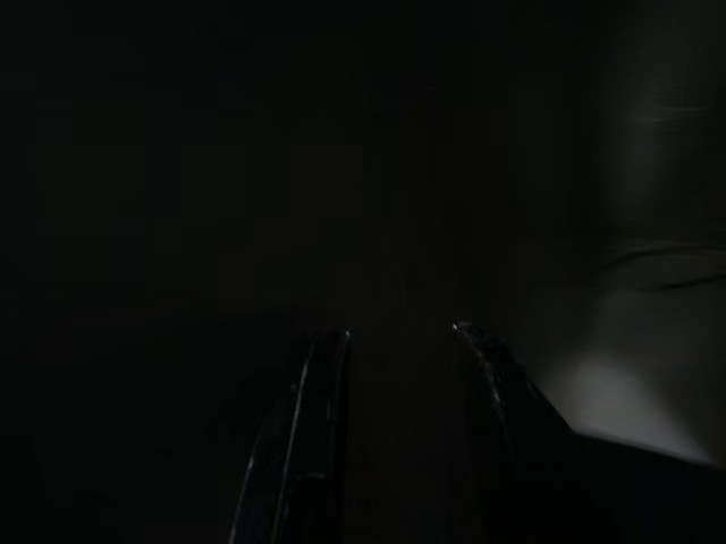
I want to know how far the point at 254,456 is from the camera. 6.6 centimeters
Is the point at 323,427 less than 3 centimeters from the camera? no
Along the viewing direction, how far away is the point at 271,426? 6.7 centimeters
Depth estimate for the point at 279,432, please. 6.6 centimeters
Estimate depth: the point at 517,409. 6.9 centimeters
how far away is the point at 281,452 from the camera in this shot 6.3 centimeters
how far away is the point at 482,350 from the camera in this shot 8.0 centimeters
